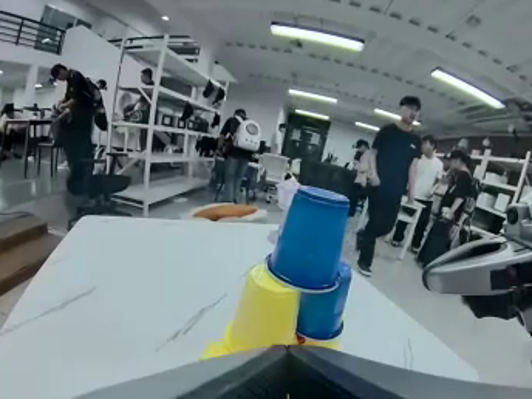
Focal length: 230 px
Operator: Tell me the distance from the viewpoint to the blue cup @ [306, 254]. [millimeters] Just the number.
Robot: 185
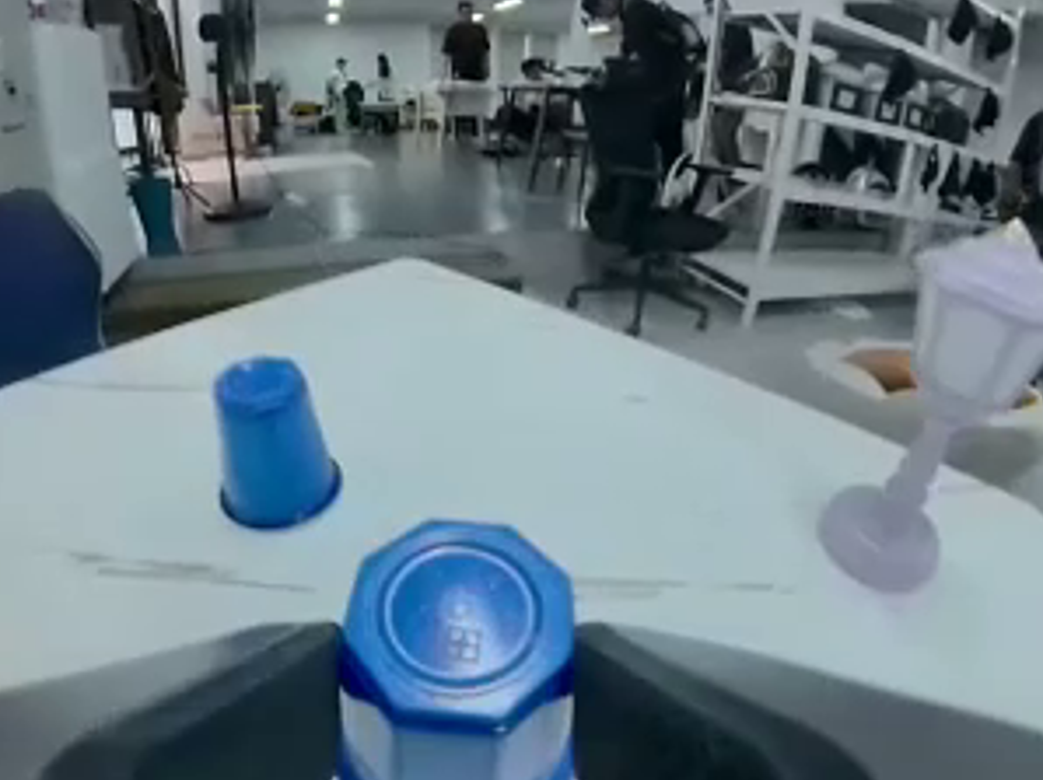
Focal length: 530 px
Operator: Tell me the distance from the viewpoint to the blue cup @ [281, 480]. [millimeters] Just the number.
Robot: 270
